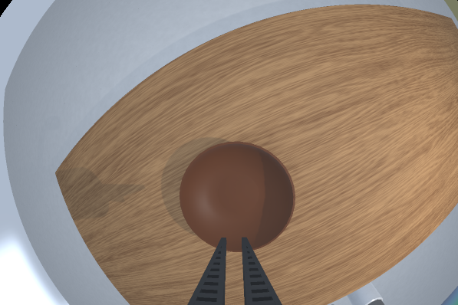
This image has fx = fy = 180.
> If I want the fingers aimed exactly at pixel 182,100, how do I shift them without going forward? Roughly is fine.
86 mm to the left, 122 mm up
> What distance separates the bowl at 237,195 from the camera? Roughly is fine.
287 mm
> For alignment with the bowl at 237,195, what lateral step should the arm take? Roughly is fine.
6 mm to the right
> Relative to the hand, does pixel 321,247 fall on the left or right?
right
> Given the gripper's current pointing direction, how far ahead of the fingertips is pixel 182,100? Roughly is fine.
188 mm
